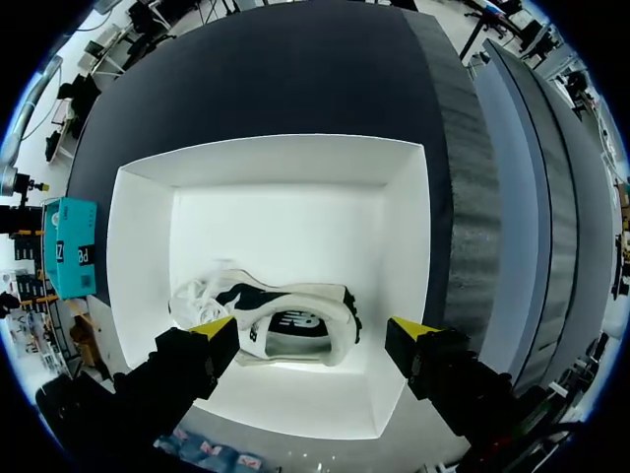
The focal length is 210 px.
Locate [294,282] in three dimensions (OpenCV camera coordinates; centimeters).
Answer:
(-2.7, 5.9, 29.6)

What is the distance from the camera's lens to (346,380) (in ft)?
0.863

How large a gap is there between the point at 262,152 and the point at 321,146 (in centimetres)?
6.1

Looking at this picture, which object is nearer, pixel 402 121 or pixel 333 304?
pixel 333 304

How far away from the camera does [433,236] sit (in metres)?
0.277

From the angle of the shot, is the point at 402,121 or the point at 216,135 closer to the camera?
the point at 402,121

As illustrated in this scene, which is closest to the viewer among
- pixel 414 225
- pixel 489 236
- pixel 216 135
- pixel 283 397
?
pixel 414 225

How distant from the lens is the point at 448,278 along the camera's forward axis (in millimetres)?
273

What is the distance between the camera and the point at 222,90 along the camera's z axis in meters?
0.320

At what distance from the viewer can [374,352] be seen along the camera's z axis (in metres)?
0.263

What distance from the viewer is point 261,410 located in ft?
0.583

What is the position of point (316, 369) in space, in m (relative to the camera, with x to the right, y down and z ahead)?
(0.005, 0.202, 0.286)

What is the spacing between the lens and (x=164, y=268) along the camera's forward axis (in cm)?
30.9

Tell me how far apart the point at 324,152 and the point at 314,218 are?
0.121 metres

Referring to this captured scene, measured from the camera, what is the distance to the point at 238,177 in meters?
0.281

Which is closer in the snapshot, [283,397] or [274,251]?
[283,397]

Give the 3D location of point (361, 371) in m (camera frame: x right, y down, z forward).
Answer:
(0.078, 0.208, 0.280)

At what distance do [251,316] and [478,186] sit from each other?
15.78 inches

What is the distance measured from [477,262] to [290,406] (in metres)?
0.353

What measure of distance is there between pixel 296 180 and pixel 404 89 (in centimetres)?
27.5

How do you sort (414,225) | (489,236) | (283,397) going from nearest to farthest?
(414,225) → (283,397) → (489,236)

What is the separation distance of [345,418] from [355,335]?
0.107m

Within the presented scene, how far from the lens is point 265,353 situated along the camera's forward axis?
0.193 meters
